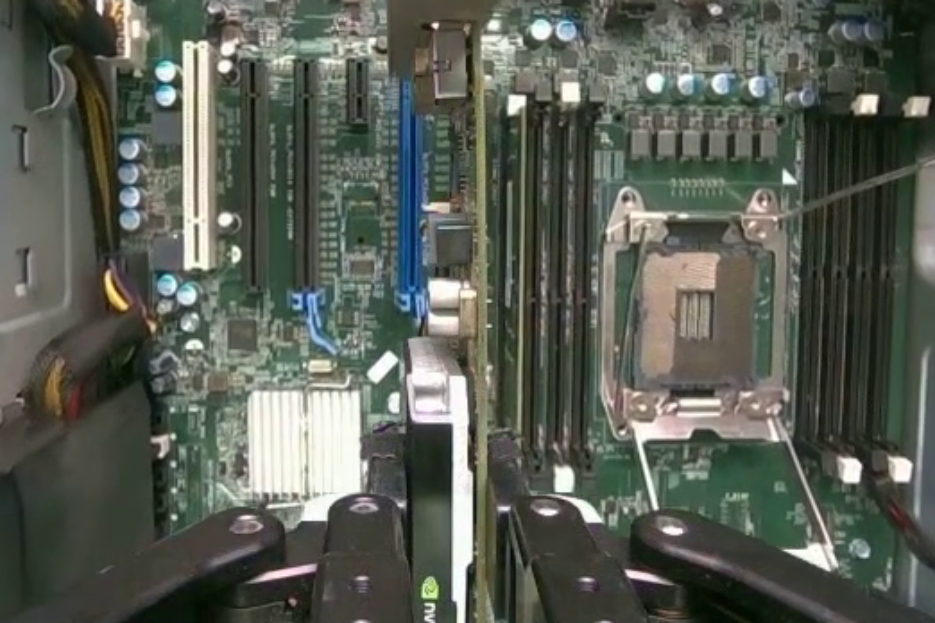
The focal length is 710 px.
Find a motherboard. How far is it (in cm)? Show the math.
Pixel: (658, 108)
Opposite edges: (149, 262), (905, 262)
Span in the image = 905 − 149 = 756 px
Actual span ≈ 30.5 cm
Depth = focal length × actual span ÷ span in the image = 710 × 30.5 ÷ 756 = 28.6 cm
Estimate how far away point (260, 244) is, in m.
0.277
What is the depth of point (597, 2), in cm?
27.9
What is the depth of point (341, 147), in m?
0.279
